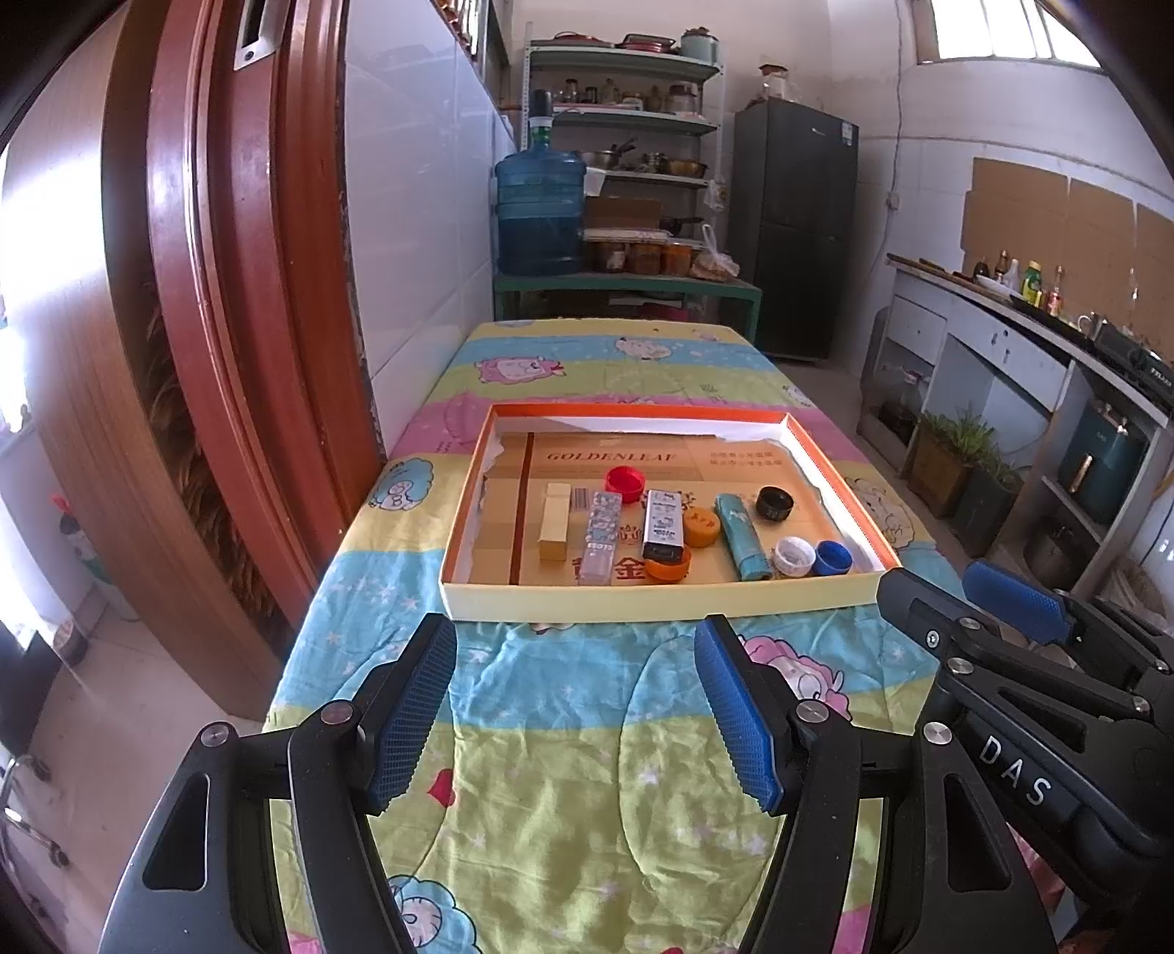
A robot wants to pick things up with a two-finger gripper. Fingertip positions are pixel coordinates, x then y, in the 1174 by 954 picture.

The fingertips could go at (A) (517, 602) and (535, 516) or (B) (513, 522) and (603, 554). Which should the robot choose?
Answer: B

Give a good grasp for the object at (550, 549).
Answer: [[530, 528], [583, 530]]

